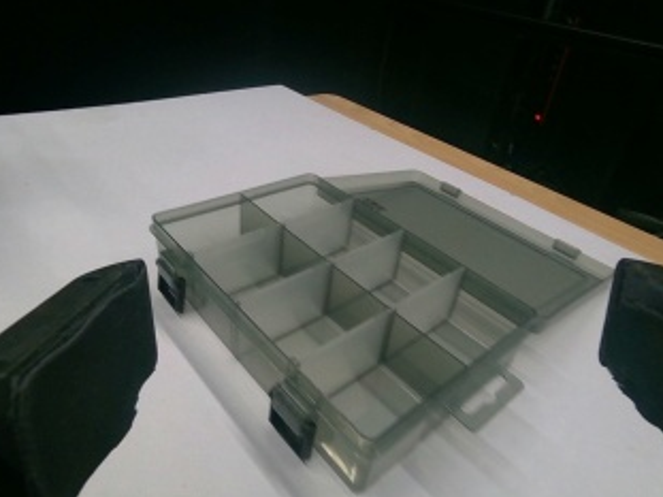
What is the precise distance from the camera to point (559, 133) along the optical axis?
69.45 inches

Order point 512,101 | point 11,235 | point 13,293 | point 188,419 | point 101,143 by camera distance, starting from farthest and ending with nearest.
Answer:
point 512,101 → point 101,143 → point 11,235 → point 13,293 → point 188,419

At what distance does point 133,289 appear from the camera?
77mm

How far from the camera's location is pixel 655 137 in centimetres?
167.1

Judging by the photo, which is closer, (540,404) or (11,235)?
(540,404)

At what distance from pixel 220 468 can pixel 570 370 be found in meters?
0.205

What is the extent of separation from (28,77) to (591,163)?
1.740 m

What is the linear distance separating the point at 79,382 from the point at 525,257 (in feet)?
1.146

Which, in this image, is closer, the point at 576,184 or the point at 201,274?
the point at 201,274

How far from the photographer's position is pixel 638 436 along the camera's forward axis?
0.788ft

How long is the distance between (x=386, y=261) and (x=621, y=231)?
0.969 ft

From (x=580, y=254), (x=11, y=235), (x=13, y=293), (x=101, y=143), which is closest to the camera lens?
(x=13, y=293)

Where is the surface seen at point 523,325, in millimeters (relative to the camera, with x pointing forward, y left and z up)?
(239, -99, -40)

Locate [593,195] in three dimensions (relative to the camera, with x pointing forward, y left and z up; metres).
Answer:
(1.708, -0.976, 0.198)

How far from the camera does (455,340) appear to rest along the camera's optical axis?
27.8 centimetres

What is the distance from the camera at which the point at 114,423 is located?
73 mm

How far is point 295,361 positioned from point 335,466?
49 millimetres

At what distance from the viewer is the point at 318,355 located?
0.687ft

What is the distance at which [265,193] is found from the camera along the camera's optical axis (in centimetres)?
33.2

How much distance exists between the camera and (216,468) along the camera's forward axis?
0.202 meters

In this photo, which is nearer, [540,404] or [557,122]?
[540,404]

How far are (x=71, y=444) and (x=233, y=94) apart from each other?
0.630 meters

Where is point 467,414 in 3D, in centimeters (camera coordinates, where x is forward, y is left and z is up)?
(19.7, -5.8, -7.1)
